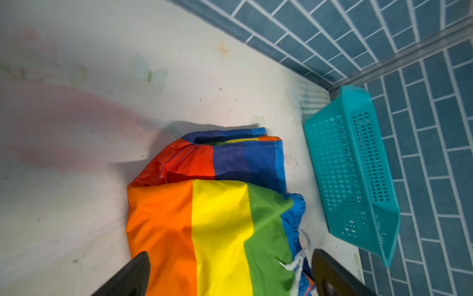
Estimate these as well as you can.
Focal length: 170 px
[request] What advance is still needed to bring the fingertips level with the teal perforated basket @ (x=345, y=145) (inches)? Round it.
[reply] 10
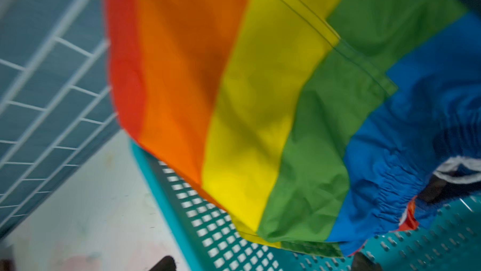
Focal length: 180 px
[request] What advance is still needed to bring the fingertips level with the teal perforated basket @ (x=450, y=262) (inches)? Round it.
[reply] 2
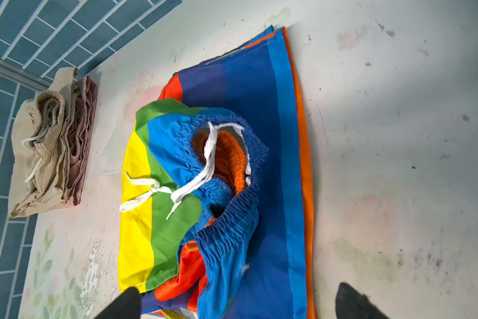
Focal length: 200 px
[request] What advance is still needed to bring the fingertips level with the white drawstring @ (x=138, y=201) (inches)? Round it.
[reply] 6
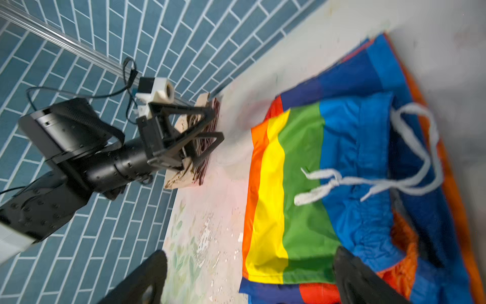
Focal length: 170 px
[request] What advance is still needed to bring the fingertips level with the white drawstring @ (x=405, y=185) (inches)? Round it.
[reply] 2
